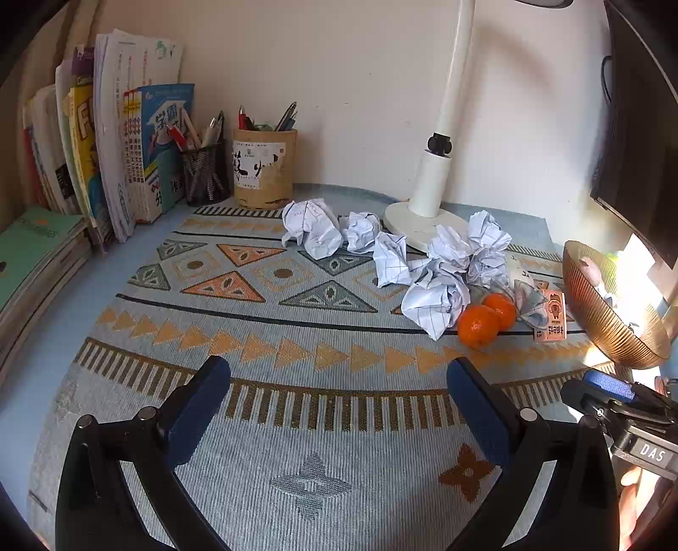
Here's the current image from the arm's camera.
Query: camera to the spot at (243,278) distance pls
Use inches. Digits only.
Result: 9.7
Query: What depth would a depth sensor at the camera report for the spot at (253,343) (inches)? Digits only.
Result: 7.4
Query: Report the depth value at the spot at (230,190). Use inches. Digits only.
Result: 15.6
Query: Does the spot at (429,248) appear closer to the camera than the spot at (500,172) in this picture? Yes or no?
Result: yes
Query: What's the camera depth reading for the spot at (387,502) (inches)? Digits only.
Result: 4.2
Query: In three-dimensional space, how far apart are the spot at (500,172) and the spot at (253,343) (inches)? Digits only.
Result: 19.7
